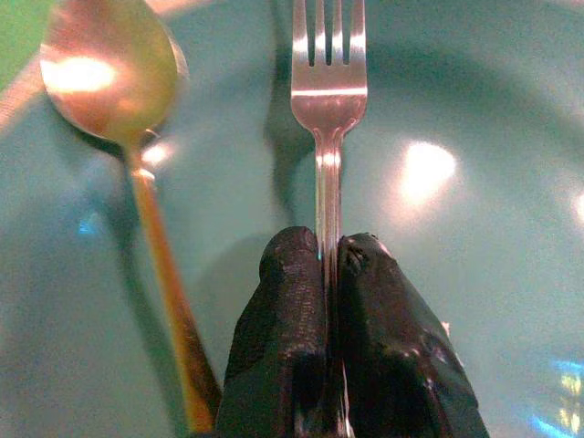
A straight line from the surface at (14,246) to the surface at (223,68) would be 8 centimetres long.
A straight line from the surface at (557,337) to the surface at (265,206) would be 9 centimetres long.
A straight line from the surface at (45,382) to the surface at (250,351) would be 7 centimetres long.
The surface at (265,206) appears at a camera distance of 12 centimetres.
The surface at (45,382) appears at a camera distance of 10 centimetres.
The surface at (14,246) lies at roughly 10 centimetres from the camera.
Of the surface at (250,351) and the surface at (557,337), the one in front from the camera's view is the surface at (250,351).
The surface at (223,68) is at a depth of 12 centimetres.
